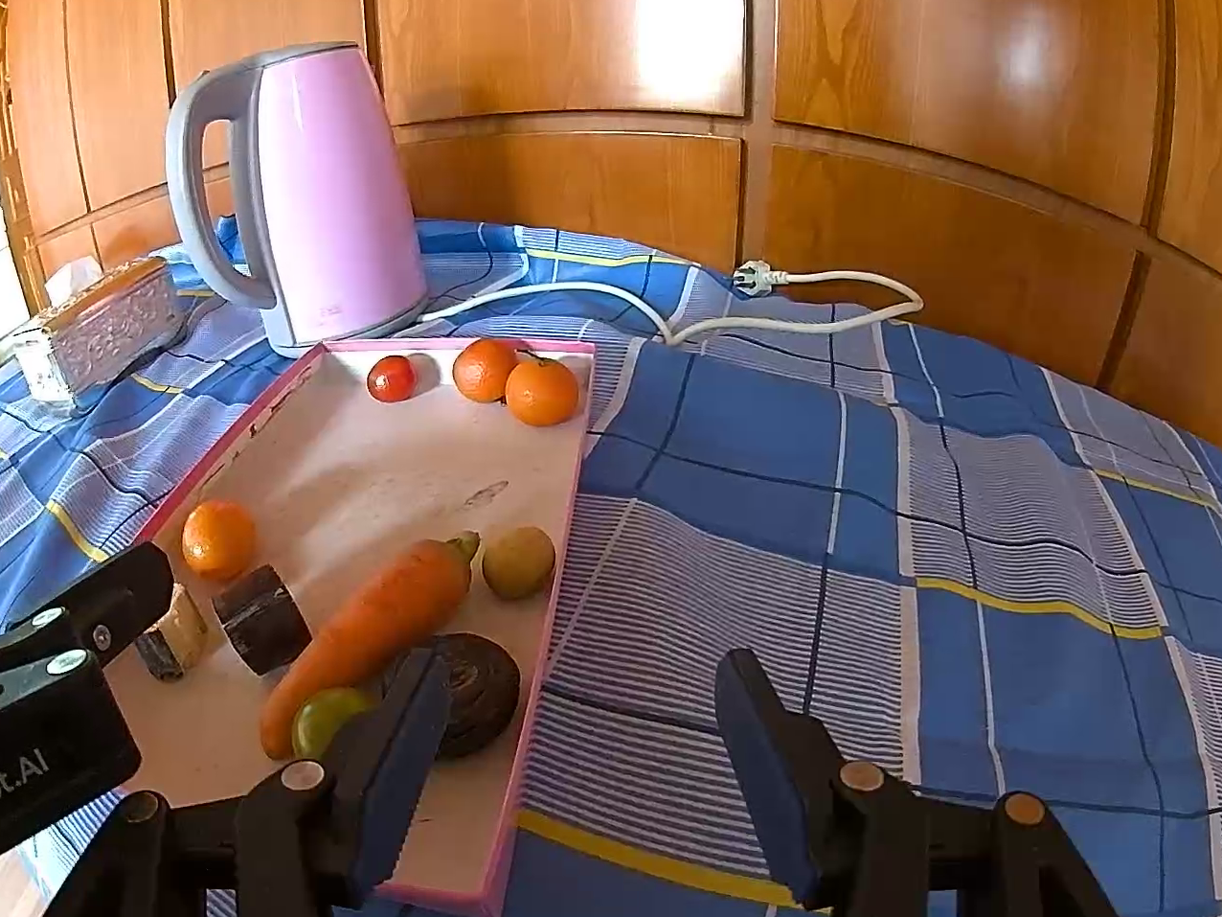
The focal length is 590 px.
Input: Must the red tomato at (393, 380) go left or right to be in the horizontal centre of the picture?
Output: right
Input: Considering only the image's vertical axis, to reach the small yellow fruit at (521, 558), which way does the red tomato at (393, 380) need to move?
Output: down
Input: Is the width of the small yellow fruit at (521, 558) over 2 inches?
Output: no
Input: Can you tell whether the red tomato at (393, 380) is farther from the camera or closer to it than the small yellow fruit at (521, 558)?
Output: farther
